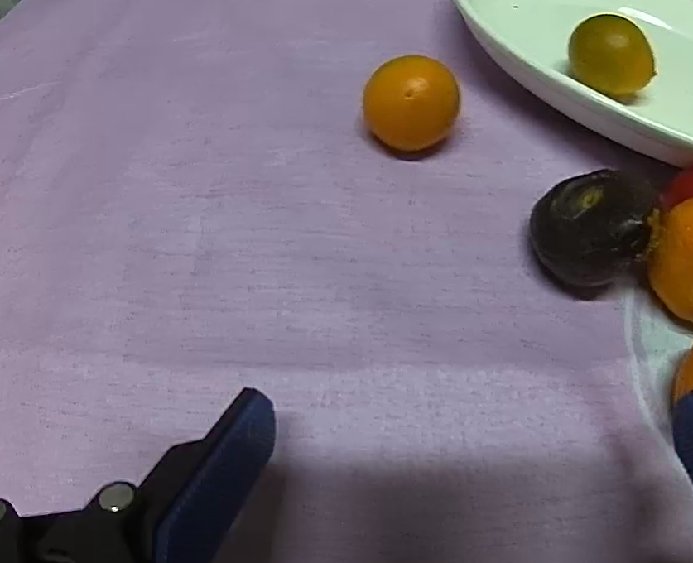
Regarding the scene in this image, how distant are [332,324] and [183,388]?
0.049m

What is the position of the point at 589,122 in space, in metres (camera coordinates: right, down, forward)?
(0.092, -0.062, 0.174)

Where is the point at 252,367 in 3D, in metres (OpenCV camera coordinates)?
(-0.028, 0.024, 0.144)

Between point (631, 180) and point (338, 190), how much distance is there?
10.1 centimetres

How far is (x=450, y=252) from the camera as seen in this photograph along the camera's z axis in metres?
0.165

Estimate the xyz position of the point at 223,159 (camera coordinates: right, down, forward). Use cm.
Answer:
(-4.9, -4.6, 19.2)

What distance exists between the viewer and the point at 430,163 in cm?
18.8

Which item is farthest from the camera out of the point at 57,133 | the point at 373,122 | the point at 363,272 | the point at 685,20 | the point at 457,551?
the point at 685,20

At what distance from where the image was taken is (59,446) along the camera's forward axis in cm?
13.0

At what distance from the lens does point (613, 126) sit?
0.162m

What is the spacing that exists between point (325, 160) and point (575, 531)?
0.151m

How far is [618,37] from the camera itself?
176 millimetres

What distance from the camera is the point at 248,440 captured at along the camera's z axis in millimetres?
109

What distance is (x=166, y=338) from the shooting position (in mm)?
150

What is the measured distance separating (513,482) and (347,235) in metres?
0.094

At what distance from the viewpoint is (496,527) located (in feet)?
0.377

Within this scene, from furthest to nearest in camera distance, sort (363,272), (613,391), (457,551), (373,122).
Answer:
(373,122), (363,272), (613,391), (457,551)

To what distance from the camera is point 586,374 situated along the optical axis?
137 millimetres

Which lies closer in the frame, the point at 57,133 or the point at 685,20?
the point at 57,133

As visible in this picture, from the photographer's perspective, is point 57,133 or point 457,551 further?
point 57,133

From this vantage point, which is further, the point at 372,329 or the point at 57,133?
the point at 57,133

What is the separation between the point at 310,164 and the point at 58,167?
0.115 m

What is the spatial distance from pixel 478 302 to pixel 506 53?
0.337ft
